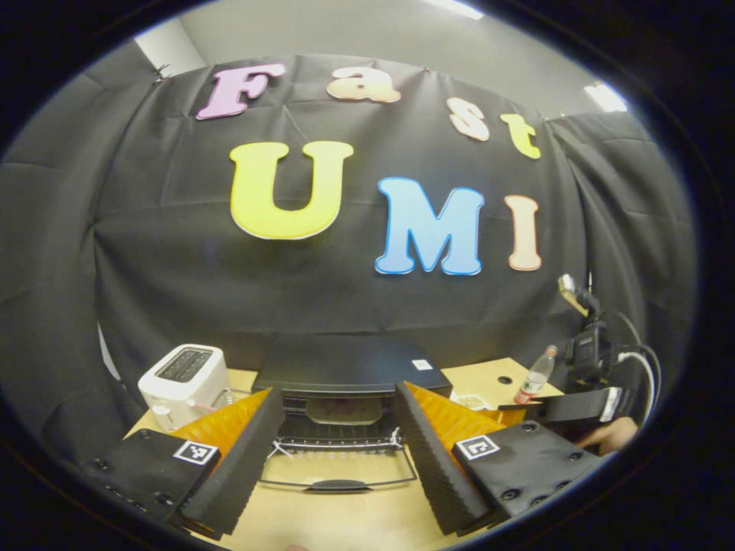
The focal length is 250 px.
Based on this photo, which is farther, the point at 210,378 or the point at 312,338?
the point at 312,338

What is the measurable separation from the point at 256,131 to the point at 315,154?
0.681 feet

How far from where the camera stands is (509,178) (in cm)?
73.3

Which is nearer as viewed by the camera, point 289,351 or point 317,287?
point 289,351

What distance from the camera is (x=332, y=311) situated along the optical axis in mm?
668

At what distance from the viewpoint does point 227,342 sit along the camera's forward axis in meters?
0.62

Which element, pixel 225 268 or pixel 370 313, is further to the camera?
pixel 370 313

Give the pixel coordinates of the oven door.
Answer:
(338, 467)

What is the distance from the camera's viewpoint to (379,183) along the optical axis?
645 mm

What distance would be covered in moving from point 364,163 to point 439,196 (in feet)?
0.81

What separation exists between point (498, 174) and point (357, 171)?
0.52m

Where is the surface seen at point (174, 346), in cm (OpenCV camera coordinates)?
(-61.8, 26.4, 58.0)

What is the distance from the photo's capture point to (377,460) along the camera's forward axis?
34.2 cm

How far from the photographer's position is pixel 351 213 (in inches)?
25.16

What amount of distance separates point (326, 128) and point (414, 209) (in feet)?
1.23

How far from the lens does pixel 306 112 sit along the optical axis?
1.873 ft

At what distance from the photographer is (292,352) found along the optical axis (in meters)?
0.47

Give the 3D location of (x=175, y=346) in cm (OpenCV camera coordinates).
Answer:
(-61.2, 26.3, 58.2)
